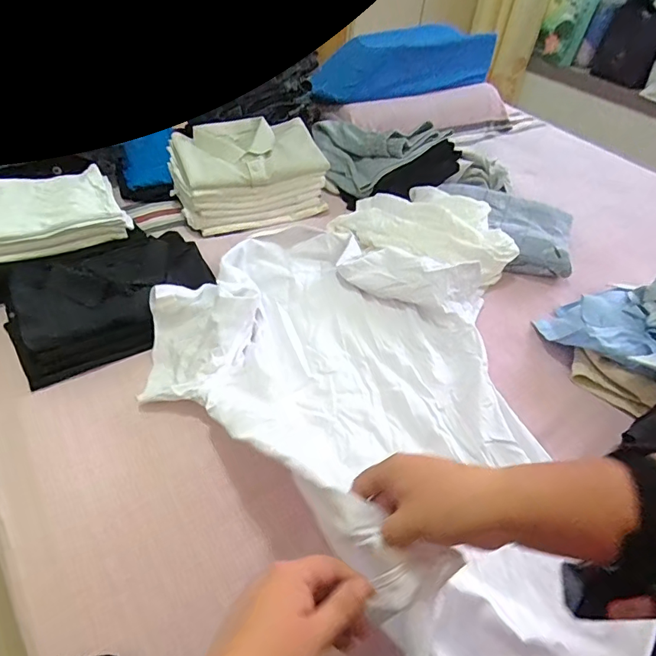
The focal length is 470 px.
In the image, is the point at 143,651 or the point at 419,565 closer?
the point at 419,565

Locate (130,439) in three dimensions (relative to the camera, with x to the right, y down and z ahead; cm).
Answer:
(-26.2, 14.7, 62.2)

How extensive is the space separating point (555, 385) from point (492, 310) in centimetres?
16.6

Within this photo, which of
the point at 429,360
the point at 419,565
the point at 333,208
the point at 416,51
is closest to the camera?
the point at 419,565

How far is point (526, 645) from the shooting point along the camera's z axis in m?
0.473

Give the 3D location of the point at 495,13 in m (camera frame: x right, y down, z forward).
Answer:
(0.741, -1.392, 2.079)

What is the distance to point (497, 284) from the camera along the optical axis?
90.1 centimetres

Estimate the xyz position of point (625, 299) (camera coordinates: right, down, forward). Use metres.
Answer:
(0.512, -0.048, 0.809)

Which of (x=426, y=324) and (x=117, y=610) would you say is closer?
(x=117, y=610)

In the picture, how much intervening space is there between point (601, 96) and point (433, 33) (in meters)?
1.276

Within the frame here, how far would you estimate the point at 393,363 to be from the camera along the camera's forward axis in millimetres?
738

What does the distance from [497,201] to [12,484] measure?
99.6 centimetres

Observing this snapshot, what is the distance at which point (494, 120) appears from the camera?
1421mm

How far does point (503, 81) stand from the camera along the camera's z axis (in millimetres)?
2256

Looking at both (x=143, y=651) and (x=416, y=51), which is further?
(x=416, y=51)

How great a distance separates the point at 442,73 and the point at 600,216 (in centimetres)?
60.5

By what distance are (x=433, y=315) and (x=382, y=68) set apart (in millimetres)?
767

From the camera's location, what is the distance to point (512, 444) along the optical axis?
2.095 feet

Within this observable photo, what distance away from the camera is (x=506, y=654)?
477mm

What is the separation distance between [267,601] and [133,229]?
2.412ft

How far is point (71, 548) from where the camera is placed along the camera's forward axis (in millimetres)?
529

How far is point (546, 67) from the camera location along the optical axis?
7.104 ft

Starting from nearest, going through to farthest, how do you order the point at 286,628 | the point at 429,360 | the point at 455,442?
the point at 286,628, the point at 455,442, the point at 429,360
